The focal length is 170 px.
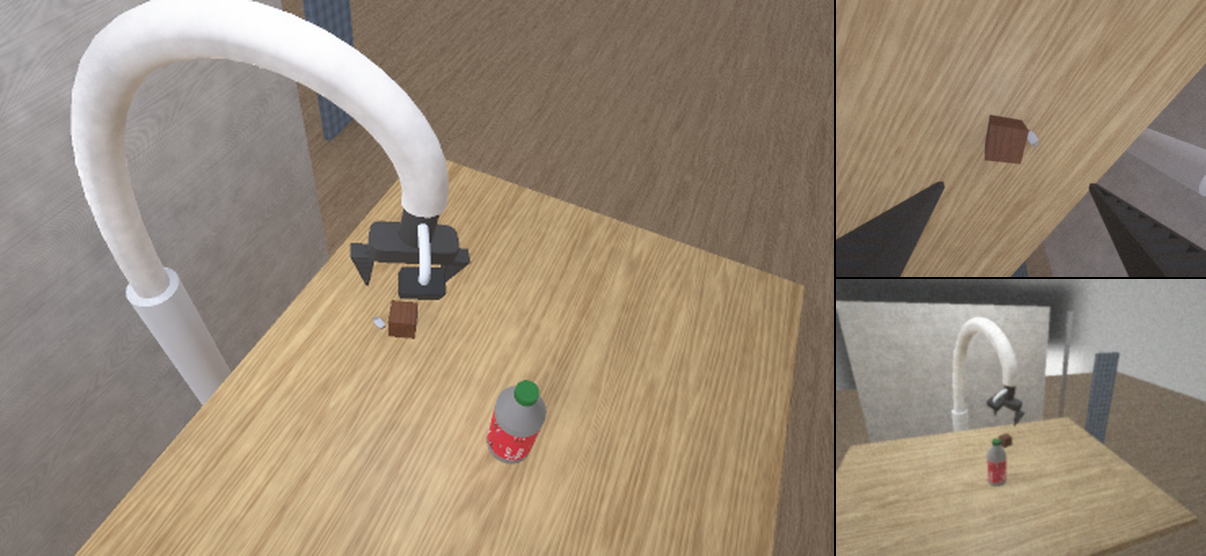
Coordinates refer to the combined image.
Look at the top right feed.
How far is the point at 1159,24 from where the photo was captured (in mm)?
214

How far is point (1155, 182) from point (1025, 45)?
60.3 centimetres

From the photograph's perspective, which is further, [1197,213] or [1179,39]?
[1197,213]

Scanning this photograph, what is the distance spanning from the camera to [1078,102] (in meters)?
0.24

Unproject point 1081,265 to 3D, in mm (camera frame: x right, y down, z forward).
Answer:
(217, 460, 595)

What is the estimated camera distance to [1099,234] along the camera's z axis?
598mm

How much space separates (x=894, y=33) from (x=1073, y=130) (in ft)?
0.80

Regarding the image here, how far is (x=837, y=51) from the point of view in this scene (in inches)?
6.54

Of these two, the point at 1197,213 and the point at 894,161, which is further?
the point at 1197,213

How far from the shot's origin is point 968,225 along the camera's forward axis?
0.28m

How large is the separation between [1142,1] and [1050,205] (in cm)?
32.0

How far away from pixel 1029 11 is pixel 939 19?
97 millimetres

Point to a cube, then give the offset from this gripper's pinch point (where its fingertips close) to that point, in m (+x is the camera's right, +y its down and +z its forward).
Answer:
(1005, 140), offset (-0.015, -0.032, 0.069)

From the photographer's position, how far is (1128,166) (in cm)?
63.1

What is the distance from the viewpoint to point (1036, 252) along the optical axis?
6.087 ft

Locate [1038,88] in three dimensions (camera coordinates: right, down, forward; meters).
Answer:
(0.023, -0.065, 0.218)

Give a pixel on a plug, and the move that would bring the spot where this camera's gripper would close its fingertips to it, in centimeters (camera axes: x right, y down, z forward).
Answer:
(1032, 138), offset (1.9, -3.4, 11.5)

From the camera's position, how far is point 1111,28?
0.674 ft

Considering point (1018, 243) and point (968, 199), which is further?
point (1018, 243)
